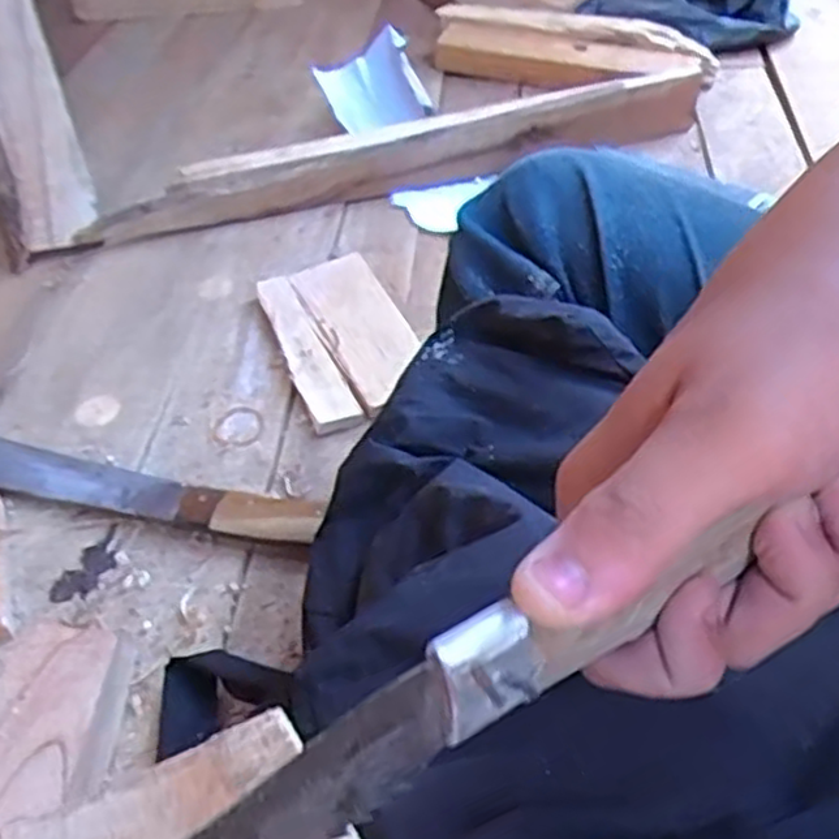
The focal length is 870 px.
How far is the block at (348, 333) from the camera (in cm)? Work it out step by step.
Edges: (313, 266), (375, 415)
Actual span ≈ 12.6 cm
Span in pixels = sqrt((375 - 313)^2 + (415 - 266)^2) = 161 px
Depth = focal length * actual span / span in pixels = 870 * 12.6 / 161 = 68.1 cm
